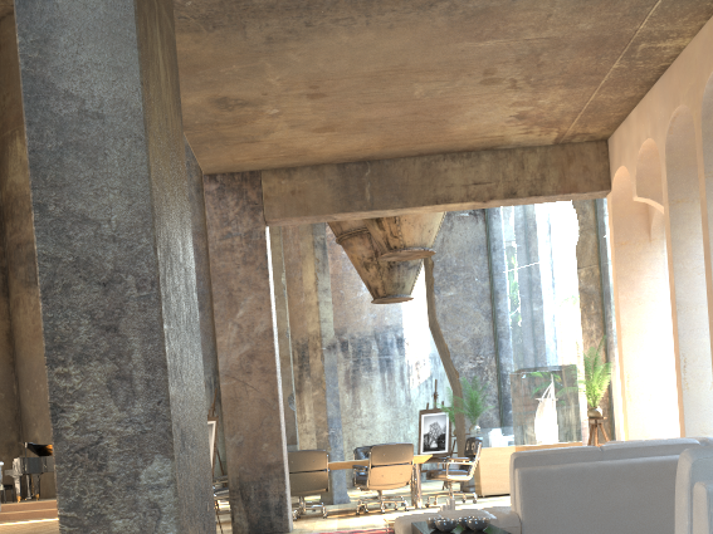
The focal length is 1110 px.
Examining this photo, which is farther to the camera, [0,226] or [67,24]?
[0,226]

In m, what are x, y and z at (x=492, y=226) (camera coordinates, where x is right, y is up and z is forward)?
(3.37, 0.94, 28.35)

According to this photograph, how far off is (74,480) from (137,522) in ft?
0.91

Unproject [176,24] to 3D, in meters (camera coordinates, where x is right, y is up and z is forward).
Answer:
(-1.25, 1.65, 8.10)

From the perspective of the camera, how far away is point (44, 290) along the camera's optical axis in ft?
13.3

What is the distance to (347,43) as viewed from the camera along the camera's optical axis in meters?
8.75

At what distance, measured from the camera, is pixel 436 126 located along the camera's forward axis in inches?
436

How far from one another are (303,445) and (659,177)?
1535 centimetres

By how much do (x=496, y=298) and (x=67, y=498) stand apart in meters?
23.5

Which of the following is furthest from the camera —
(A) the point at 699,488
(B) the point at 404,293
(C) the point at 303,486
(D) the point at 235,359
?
(B) the point at 404,293

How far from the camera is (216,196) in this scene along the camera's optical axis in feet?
39.4

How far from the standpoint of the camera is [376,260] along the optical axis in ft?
68.7

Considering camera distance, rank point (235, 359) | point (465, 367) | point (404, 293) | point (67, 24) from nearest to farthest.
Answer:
point (67, 24)
point (235, 359)
point (465, 367)
point (404, 293)

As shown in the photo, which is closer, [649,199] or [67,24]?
[67,24]

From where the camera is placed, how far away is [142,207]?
4.12 m

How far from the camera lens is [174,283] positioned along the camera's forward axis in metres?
4.45

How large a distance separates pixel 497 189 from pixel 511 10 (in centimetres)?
375

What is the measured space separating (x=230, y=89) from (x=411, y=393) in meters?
16.7

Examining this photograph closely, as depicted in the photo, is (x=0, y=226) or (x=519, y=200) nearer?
(x=519, y=200)

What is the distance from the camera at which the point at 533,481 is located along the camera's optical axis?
6258 millimetres

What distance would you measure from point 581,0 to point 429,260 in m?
10.6

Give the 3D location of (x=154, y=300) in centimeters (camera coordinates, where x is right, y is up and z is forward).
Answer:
(-74, -12, 406)

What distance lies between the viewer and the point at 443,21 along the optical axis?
28.0 ft
